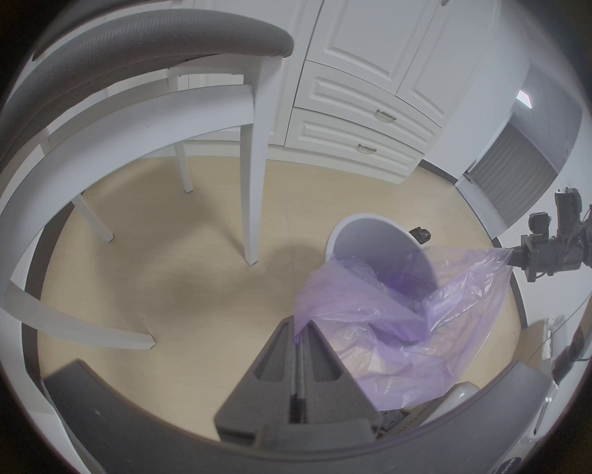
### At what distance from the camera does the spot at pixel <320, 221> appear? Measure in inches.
Somewhere near 22.3 in.

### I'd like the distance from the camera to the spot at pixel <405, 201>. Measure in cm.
I'd say 83.0 cm.

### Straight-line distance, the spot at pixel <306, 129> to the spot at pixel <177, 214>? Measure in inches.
Approximately 23.5 in.

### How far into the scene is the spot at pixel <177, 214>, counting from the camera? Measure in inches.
The depth is 17.6 in.

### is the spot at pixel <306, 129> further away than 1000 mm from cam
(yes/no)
no

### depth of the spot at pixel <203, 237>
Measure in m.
The camera is 0.427 m from the spot at pixel <203, 237>.

